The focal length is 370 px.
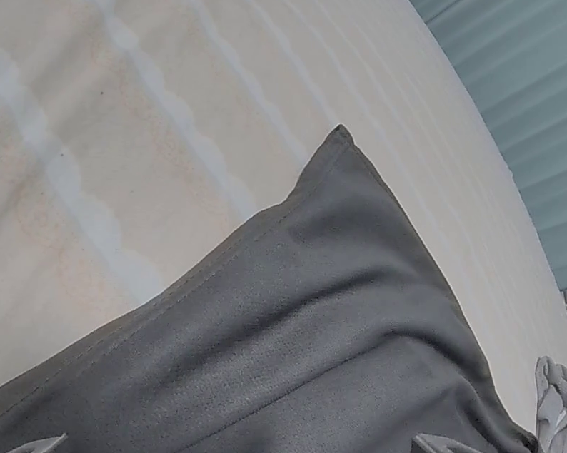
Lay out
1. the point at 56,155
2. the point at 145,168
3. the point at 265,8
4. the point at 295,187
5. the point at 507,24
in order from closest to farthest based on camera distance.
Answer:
the point at 56,155 < the point at 145,168 < the point at 295,187 < the point at 265,8 < the point at 507,24

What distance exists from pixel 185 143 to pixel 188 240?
5.4cm

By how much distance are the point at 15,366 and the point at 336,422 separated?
15.2 cm

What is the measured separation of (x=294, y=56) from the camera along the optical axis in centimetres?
30.8

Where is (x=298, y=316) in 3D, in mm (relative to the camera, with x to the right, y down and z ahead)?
(8, 44, 179)

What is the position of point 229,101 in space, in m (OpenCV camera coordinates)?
(-0.032, -0.077, 0.222)

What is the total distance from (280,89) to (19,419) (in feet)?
0.836

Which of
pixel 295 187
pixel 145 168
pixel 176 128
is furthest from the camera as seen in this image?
pixel 295 187

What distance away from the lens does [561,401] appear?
506 mm

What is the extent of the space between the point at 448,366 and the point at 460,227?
22.5 cm

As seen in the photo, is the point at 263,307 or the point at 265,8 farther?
the point at 265,8

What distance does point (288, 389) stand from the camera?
6.28 inches

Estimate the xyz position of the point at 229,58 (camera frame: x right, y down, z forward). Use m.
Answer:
(-0.035, -0.115, 0.241)

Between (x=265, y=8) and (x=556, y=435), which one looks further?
(x=556, y=435)

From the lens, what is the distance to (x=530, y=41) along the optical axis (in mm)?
1194

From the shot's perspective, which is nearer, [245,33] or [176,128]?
[176,128]

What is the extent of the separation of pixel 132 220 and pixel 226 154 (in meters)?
0.074

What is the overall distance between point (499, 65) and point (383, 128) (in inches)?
50.30

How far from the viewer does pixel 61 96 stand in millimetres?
143

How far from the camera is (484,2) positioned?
47.84 inches

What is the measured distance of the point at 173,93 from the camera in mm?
192

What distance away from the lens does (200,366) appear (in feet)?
0.427

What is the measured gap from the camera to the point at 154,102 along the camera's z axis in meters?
0.180
